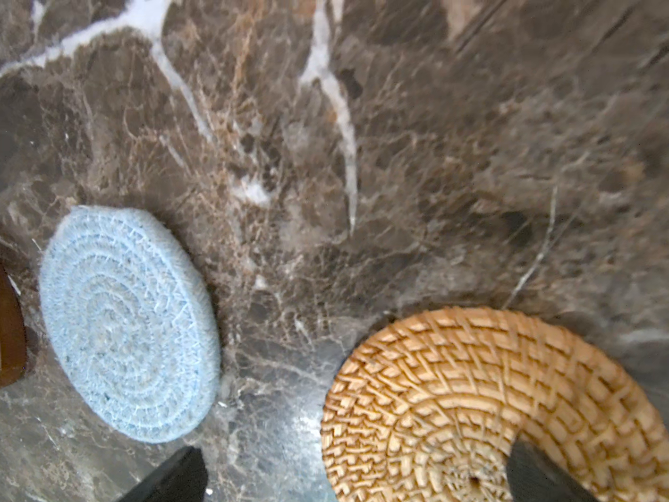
Operator question: is the orange rattan coaster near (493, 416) to the gripper's left in this view? Return a boolean. -> False
As viewed from the wrist camera, by how much is the orange rattan coaster above or below the gripper's line? I need it in centimeters. -> Up by 1.1 cm.
Forward distance along the gripper's pointing direction, fingertips to the orange rattan coaster? I need it in centimeters. -> 0.7 cm.
